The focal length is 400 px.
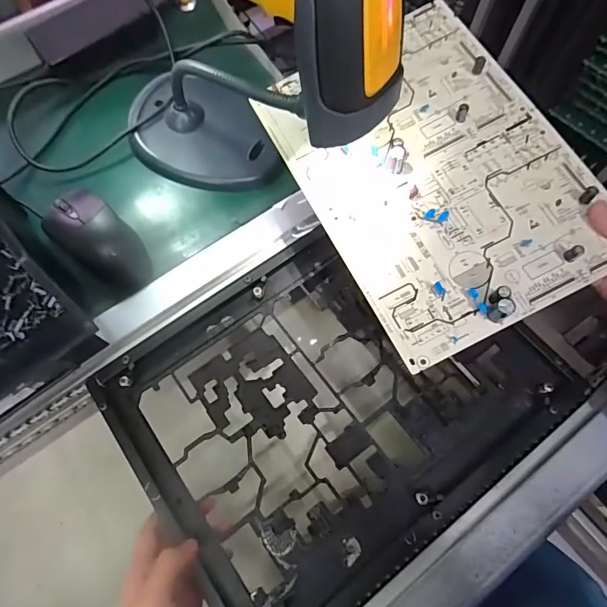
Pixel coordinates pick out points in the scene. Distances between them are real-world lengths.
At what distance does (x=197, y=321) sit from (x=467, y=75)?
0.321 metres

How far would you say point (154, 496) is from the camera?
296 millimetres

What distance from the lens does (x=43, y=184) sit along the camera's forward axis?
41.1 centimetres

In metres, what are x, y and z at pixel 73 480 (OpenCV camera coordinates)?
(-0.241, 0.185, 0.397)

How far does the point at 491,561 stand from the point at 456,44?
423 millimetres

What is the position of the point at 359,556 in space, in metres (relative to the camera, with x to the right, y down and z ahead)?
(0.041, 0.189, 0.288)

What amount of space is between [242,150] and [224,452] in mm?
316

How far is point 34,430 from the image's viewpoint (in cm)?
34.5

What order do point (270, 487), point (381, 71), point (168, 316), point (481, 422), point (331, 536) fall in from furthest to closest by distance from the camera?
1. point (270, 487)
2. point (168, 316)
3. point (481, 422)
4. point (331, 536)
5. point (381, 71)

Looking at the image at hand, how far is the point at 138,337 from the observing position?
35.4 cm

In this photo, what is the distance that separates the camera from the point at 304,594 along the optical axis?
278 millimetres

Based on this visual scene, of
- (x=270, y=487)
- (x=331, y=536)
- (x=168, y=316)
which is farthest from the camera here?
(x=270, y=487)

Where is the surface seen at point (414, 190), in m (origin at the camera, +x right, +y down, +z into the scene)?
(0.088, -0.089, 0.328)

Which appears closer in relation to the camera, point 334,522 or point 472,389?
point 334,522

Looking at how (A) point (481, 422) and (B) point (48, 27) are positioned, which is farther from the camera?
(B) point (48, 27)

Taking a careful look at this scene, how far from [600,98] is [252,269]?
0.778 meters

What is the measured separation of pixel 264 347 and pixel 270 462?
0.450ft

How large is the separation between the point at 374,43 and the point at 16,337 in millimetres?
354

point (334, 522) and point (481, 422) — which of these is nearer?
point (334, 522)

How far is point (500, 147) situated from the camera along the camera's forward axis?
33.7cm

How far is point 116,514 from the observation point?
1.281 ft

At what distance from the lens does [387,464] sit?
0.317 m

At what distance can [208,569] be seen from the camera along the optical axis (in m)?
0.284
